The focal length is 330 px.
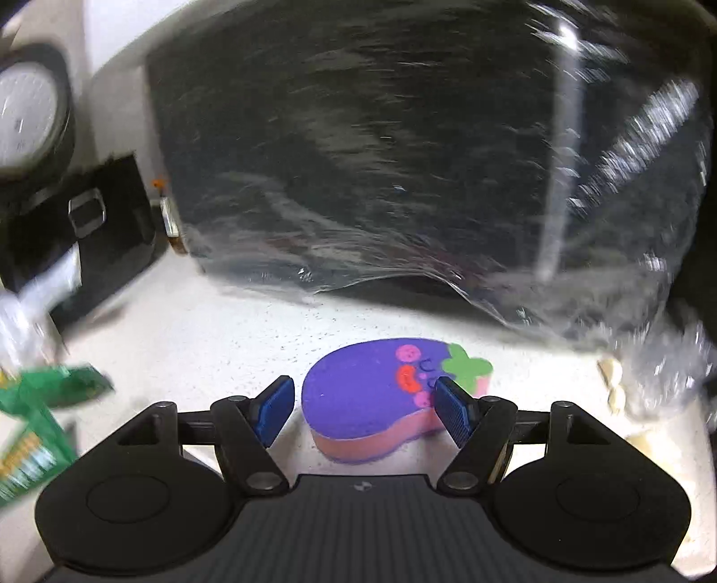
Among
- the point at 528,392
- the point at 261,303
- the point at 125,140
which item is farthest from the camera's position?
the point at 125,140

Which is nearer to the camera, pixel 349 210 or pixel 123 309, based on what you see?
pixel 349 210

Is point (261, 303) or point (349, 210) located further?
point (261, 303)

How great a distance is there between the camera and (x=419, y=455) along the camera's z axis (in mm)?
170

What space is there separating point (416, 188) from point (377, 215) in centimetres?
3.6

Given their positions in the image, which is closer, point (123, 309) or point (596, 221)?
point (596, 221)

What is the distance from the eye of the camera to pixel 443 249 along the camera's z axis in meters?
0.212

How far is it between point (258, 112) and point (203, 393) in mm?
206

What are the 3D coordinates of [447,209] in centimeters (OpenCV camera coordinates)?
(4.9, -5.6, 19.4)

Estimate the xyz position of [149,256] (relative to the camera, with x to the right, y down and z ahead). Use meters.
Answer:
(-0.301, -0.065, 0.406)

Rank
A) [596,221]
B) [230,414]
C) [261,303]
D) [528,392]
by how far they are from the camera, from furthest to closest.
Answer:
[261,303]
[528,392]
[596,221]
[230,414]

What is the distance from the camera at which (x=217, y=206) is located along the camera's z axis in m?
0.284

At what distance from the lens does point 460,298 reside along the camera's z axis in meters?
0.258

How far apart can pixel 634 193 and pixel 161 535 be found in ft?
0.773

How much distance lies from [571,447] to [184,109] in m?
0.340

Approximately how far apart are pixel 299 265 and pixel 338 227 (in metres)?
0.059

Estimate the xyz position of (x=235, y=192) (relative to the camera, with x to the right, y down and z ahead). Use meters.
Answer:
(-0.111, -0.095, 0.266)

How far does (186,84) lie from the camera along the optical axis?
21.8 cm

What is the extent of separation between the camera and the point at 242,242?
29.6 cm

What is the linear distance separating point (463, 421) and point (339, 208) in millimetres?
178

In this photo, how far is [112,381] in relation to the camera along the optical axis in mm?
232

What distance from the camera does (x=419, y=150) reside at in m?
0.184

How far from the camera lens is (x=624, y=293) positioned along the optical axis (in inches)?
7.28
